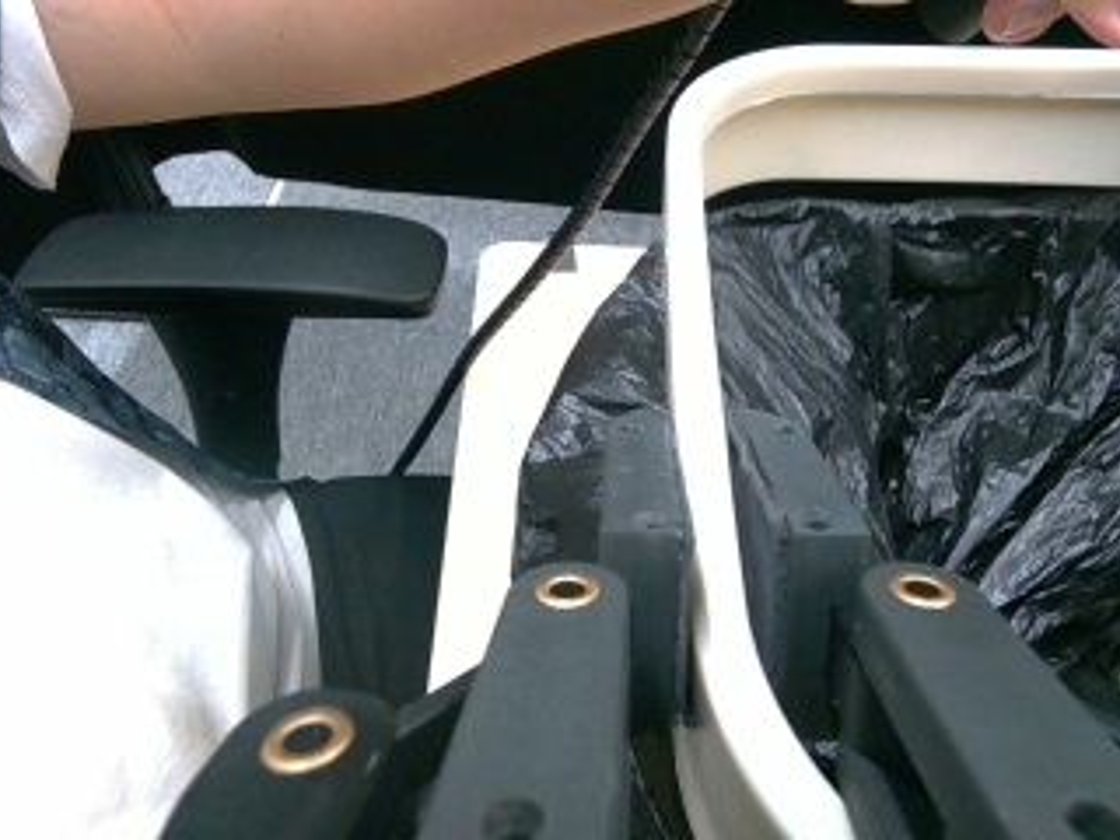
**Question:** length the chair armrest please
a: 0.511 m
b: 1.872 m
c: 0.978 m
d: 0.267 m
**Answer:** d

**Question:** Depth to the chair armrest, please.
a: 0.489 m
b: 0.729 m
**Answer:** a

